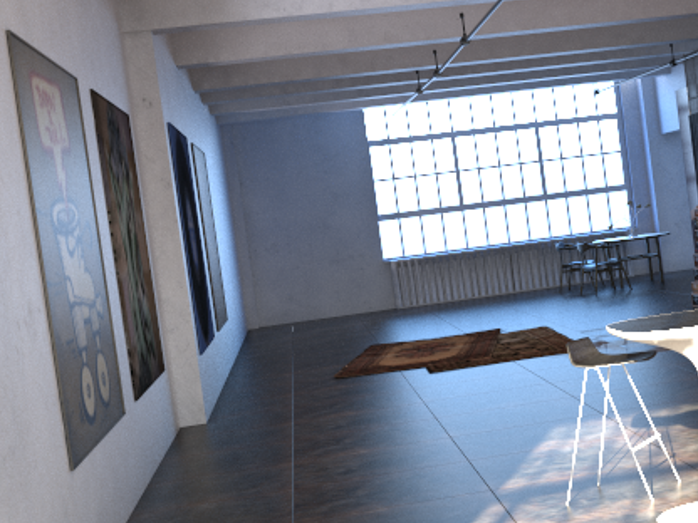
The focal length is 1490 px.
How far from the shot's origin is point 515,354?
610 inches

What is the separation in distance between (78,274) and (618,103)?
1951 centimetres

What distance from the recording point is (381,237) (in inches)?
1051

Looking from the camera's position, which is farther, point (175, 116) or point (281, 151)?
point (281, 151)

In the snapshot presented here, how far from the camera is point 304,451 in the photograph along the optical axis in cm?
1093

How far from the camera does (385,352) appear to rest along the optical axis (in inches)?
695

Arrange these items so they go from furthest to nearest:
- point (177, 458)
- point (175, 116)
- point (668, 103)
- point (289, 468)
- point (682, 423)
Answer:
1. point (668, 103)
2. point (175, 116)
3. point (177, 458)
4. point (289, 468)
5. point (682, 423)

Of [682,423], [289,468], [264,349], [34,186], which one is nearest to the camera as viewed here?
[34,186]

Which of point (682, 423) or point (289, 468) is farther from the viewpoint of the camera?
point (289, 468)

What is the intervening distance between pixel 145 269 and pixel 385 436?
2553 mm

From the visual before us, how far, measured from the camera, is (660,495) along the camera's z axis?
7.49m

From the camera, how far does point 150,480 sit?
10.7 m

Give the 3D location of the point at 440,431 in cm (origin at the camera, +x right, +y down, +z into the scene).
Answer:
(67, 124, 1090)

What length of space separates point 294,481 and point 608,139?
18.2 metres

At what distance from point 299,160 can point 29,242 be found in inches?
762

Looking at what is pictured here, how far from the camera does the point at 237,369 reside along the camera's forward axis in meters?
18.6

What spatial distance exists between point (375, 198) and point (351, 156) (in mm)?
846

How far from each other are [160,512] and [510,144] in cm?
1823

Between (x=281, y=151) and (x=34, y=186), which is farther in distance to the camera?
(x=281, y=151)

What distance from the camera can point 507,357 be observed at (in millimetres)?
15288

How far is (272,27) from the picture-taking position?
16.3 m

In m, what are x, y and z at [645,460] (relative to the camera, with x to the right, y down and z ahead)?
(1.71, 1.16, 8.52)

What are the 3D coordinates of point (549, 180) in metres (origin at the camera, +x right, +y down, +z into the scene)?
(3.60, -1.48, 26.78)
